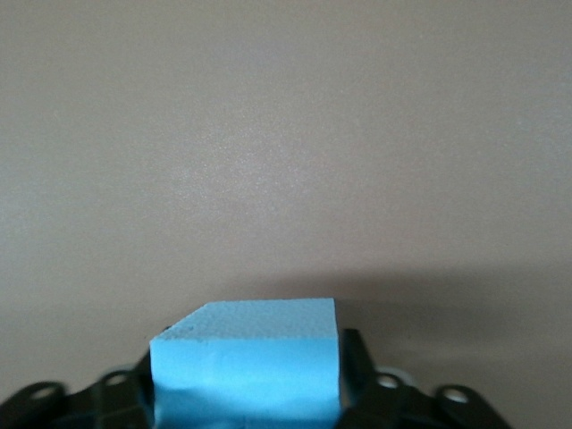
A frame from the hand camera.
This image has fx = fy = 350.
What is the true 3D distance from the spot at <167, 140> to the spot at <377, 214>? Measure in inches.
Best guess: 4.4in.

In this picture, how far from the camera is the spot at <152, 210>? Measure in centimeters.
It's roughly 17.6cm from the lens.

